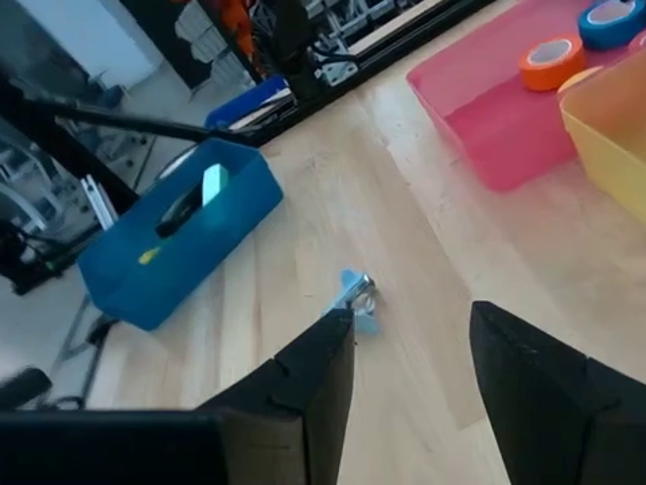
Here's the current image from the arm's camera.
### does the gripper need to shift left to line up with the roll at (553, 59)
Nope

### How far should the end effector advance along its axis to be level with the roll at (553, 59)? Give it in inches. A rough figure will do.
16

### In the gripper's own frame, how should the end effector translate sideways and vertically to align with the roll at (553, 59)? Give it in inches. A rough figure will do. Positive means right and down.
7, -3

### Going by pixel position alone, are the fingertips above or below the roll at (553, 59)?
Below

